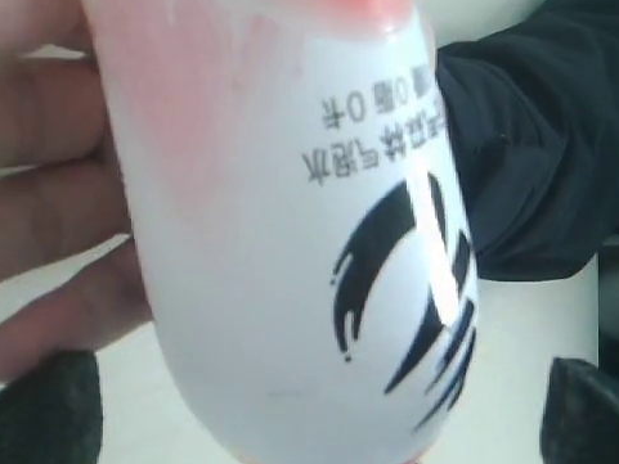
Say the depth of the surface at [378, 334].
Maybe 3.4 in.
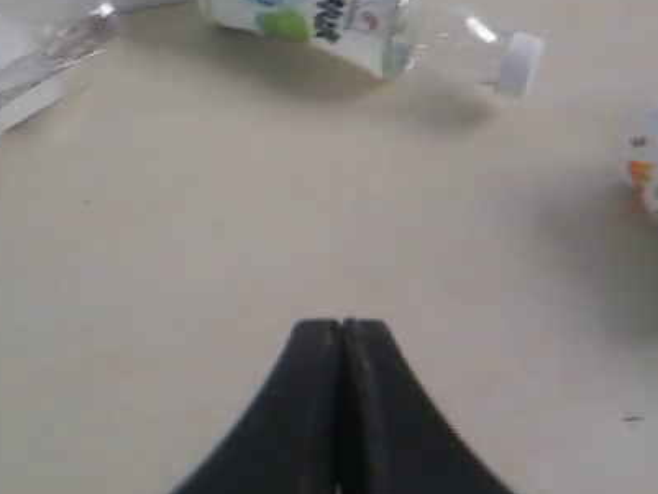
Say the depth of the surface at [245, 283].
Maybe 16.6 in.
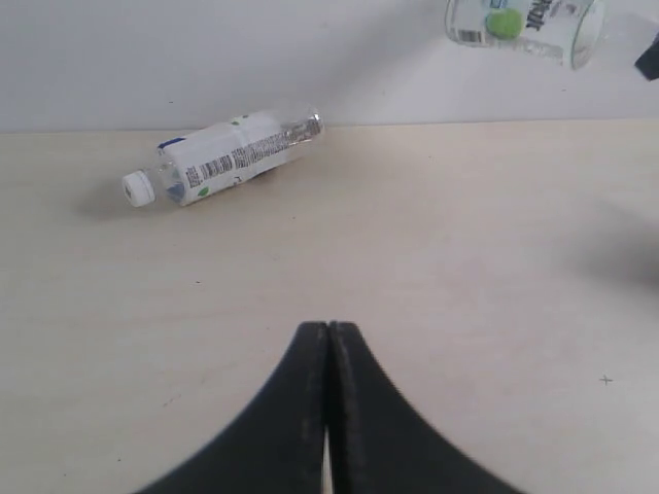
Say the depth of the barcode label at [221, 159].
Maybe 18.9 in.
